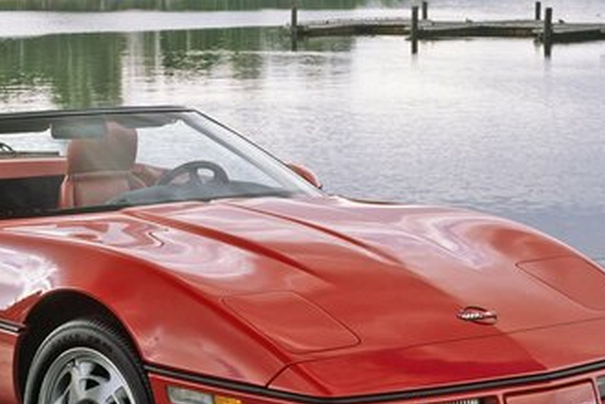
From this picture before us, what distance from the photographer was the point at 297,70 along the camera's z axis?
45.6 meters

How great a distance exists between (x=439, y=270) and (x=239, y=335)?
845 mm

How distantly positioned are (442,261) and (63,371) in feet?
4.19

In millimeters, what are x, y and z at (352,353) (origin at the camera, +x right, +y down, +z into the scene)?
(142, 427, 4349)

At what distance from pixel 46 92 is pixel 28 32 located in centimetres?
4165

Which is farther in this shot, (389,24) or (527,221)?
(389,24)

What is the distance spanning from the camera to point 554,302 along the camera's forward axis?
16.0 ft

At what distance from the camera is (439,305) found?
467cm

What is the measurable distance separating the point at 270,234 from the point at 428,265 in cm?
54

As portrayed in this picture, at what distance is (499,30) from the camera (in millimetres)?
70004

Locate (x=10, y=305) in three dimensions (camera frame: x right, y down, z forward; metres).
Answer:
(-0.98, 0.35, 5.09)

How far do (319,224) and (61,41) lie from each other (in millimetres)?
61599

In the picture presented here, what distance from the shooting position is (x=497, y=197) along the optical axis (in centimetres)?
1759

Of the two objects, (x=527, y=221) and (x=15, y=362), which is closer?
(x=15, y=362)

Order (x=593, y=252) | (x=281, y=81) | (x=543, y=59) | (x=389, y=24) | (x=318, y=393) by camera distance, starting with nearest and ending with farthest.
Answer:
(x=318, y=393) < (x=593, y=252) < (x=281, y=81) < (x=543, y=59) < (x=389, y=24)

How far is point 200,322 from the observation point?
445 centimetres

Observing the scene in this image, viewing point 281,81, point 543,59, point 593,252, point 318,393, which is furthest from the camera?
point 543,59

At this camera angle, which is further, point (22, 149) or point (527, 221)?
point (527, 221)

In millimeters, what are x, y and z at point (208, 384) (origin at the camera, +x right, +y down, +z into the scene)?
(-267, 517, 4346)

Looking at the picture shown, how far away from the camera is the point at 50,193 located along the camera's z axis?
20.6 ft

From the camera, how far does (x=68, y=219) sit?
5.50 m

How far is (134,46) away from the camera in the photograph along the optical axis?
60809 millimetres

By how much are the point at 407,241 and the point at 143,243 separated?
89cm
